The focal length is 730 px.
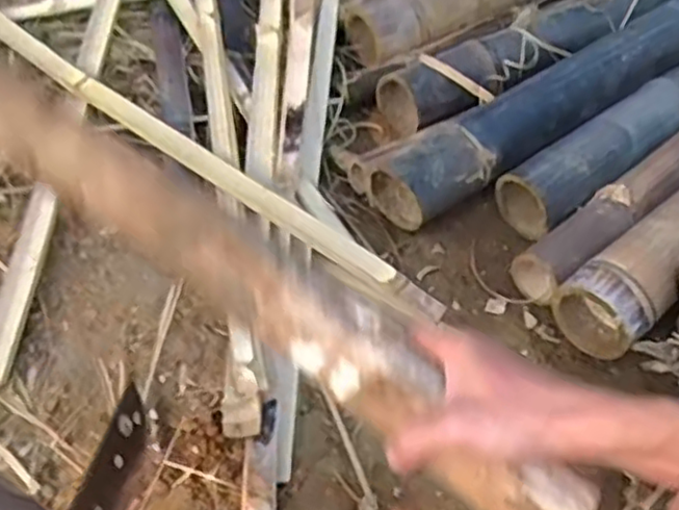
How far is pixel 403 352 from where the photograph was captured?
18.02 inches

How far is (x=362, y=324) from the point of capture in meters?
0.47

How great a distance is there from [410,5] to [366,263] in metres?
0.47

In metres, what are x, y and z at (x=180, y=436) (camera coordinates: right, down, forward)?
(-0.156, 0.181, 0.745)

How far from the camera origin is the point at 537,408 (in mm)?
398

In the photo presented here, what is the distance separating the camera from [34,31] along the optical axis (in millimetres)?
1109

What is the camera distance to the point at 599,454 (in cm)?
39.7

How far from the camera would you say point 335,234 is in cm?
80.7

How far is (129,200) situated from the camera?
1.627 feet

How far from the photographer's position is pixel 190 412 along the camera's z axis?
0.76 metres

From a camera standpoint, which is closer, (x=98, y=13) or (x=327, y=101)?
(x=327, y=101)

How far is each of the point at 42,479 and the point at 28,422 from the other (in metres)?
0.06

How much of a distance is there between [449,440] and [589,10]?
2.901 ft

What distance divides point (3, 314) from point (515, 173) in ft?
1.94

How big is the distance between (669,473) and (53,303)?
67.8cm

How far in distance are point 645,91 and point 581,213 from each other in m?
0.24

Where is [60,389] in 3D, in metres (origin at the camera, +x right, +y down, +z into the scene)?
(-0.281, 0.138, 0.778)

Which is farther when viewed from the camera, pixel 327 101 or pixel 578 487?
pixel 327 101

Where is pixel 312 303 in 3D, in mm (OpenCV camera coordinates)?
(-16, 31, 466)

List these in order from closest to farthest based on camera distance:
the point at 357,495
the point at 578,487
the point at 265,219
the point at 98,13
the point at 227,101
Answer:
the point at 578,487
the point at 357,495
the point at 265,219
the point at 227,101
the point at 98,13

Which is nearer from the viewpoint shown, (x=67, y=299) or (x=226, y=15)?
(x=67, y=299)

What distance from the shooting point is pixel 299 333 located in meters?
0.46

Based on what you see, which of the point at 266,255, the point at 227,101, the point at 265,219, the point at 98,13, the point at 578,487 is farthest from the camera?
the point at 98,13
